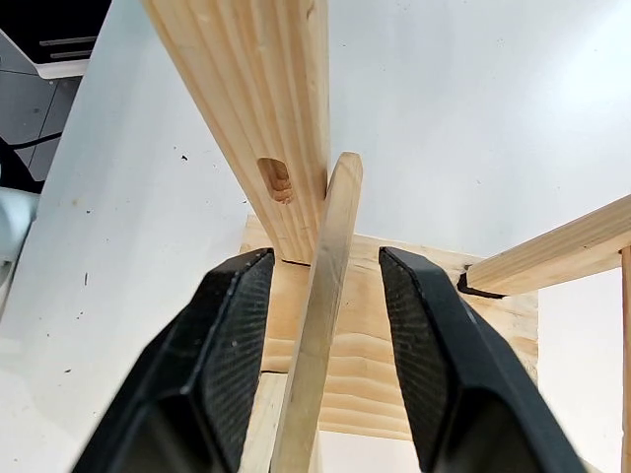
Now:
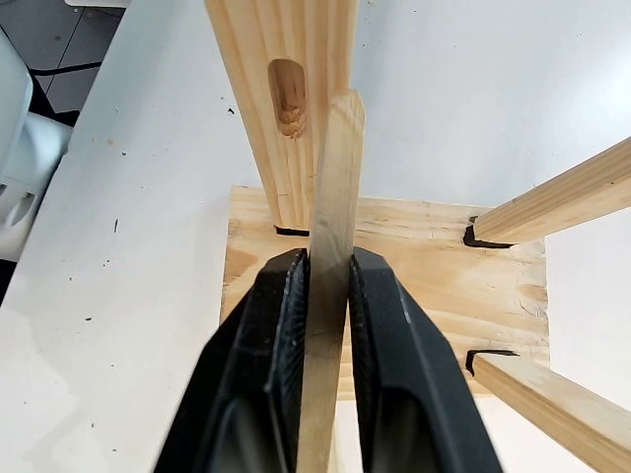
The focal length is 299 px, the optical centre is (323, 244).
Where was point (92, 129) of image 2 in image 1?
[58, 194]
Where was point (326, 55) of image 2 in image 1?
moved
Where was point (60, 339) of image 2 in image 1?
[43, 394]
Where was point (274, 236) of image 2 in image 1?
hidden
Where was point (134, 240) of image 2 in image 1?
[105, 290]
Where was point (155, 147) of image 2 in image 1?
[117, 202]
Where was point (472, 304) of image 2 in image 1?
hidden
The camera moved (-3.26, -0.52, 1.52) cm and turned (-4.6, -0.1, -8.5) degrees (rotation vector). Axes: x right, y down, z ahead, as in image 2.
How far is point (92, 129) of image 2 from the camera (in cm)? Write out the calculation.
Match in image 1: (58, 194)
Lens distortion: small
Corrected for the turn = (58, 194) rotated by (4.6, 0.1, 8.5) degrees = (65, 129)
Parallax in x = 65 - 92 = -27 px
Pixels from centre = 65 - 323 = -258 px
Depth = (focal length * move right - pixels from centre * move ahead) / parallax = (299 * (-3.26) - (-258) * 1.52) / (-27) = (-974.74 - (-392.16)) / (-27) = -582.58 / (-27) = 21.6 cm
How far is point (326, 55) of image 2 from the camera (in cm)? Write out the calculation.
Match in image 1: it moved, so can't triangulate
Estimated depth ~ 8.9 cm
